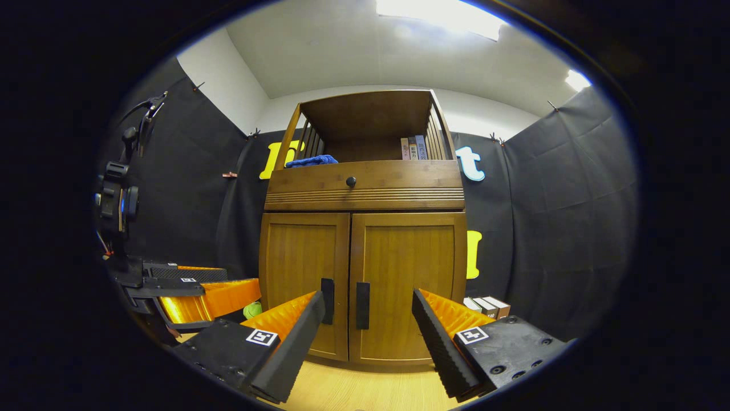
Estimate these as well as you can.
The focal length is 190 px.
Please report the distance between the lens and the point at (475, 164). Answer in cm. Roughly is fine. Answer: Approx. 101 centimeters
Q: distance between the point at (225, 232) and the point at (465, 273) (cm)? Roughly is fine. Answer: Approx. 115 centimeters
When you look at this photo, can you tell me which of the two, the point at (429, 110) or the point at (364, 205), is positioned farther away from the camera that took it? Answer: The point at (429, 110)
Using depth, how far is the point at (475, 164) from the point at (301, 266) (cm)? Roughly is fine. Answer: Approx. 118 centimeters
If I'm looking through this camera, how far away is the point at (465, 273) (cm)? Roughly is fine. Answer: Approx. 36 centimeters
